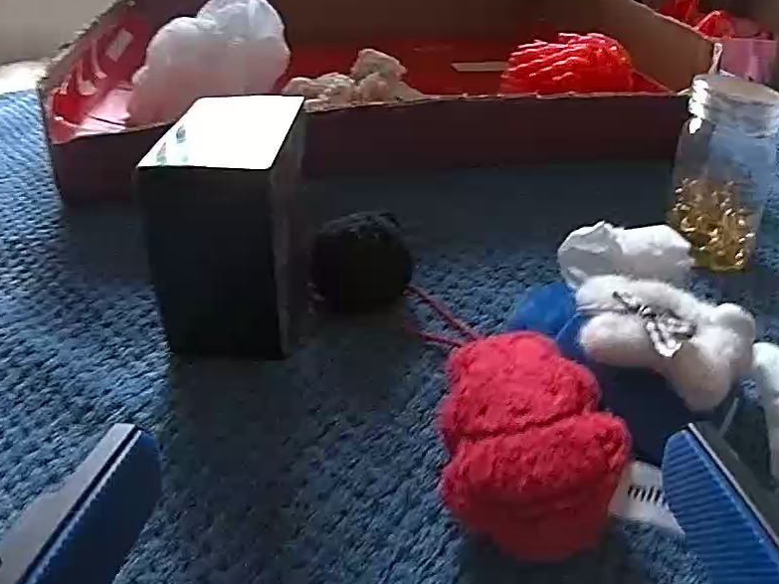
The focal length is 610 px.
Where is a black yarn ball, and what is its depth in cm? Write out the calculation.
Position in the image: (362, 261)
Edges: (310, 269), (411, 257)
Span in pixels = √((411 - 310)² + (269 - 257)²) = 102 px
Actual span ≈ 3.6 cm
Distance from the camera = focal length × actual span / span in pixels = 610 × 3.6 / 102 = 21.5 cm
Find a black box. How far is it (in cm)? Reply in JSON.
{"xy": [226, 226], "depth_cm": 16.8}
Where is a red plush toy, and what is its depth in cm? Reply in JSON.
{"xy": [534, 445], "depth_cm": 13.3}
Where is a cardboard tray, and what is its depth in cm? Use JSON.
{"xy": [410, 141], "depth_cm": 28.8}
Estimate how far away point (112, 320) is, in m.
0.203
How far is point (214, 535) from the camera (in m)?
0.138
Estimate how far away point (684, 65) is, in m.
0.337
